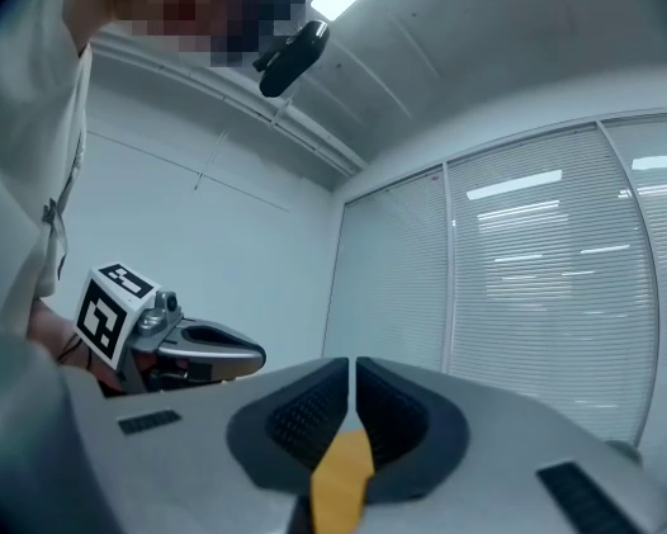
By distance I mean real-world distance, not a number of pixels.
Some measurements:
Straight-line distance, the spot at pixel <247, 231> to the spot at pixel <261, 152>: 32.8 inches.
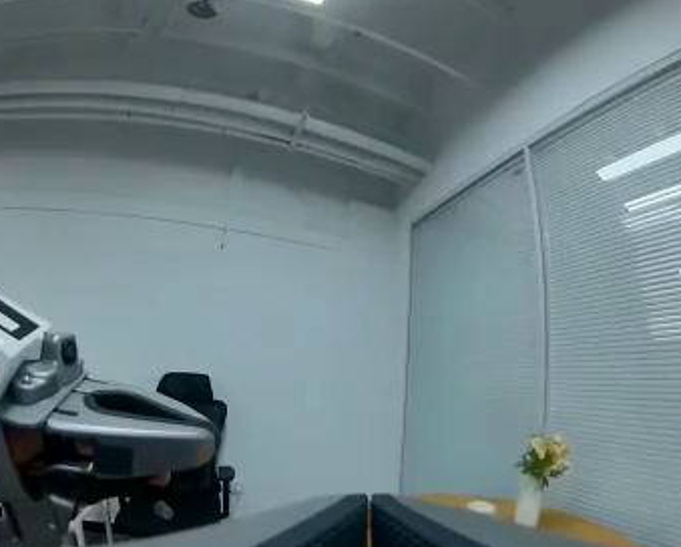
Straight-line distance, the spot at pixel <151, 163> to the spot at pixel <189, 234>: 25.6 inches.
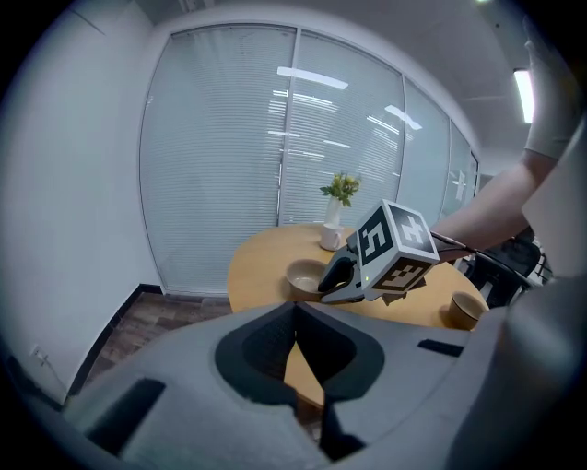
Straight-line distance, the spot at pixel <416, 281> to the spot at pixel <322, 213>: 37.5 inches.
